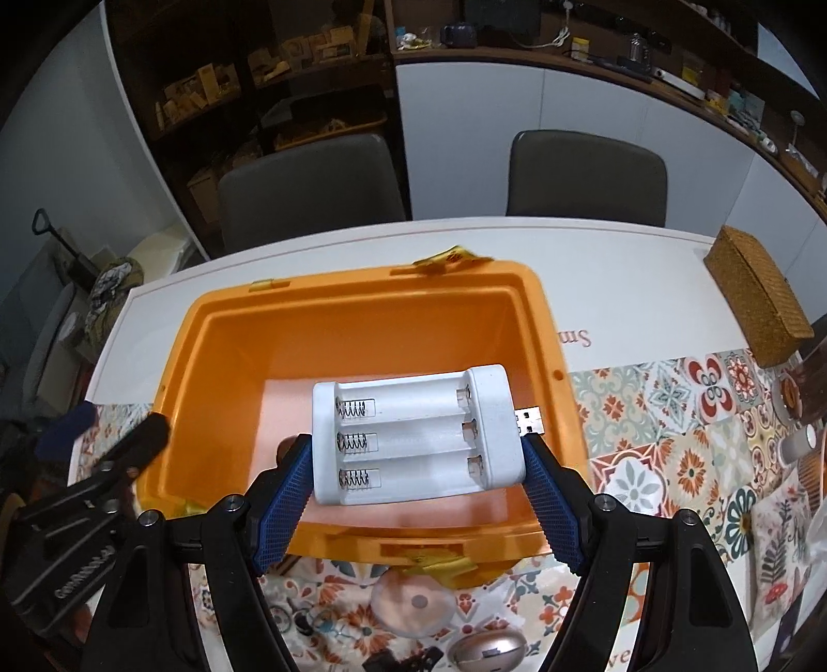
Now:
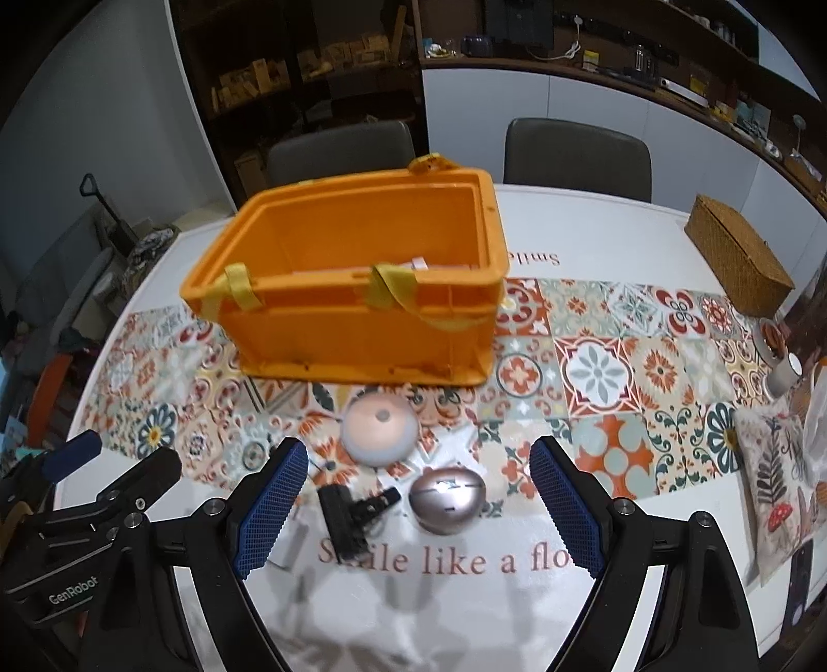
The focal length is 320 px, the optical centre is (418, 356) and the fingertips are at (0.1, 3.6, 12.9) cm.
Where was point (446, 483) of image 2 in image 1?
[491, 652]
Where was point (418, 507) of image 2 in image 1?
[464, 669]
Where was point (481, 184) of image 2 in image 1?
[525, 288]
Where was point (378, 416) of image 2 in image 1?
[414, 603]
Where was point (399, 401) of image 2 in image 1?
[434, 584]
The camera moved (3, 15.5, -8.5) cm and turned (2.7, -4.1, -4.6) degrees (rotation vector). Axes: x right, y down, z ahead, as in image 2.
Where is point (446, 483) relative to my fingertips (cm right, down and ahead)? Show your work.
In image 1: (491, 652)
Lens distortion: too large to triangulate
Depth ≈ 24.2 cm
Right of the camera ≈ 2.3 cm
Down from the camera ≈ 10.2 cm
From the fingertips = (right, down, depth) − fingertips = (2.3, 10.2, 24.2) − (0.1, 3.6, 12.9) = (2.2, 6.6, 11.3) cm
Between the fingers? no
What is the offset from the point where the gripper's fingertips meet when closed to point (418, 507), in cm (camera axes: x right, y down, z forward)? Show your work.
In image 1: (464, 669)
Lens distortion: too large to triangulate
Depth ≈ 23.7 cm
Right of the camera ≈ 0.0 cm
Down from the camera ≈ 12.2 cm
From the fingertips = (right, down, depth) − fingertips = (0.0, 12.2, 23.7) − (0.1, 3.6, 12.9) = (-0.1, 8.6, 10.8) cm
Between the fingers? no
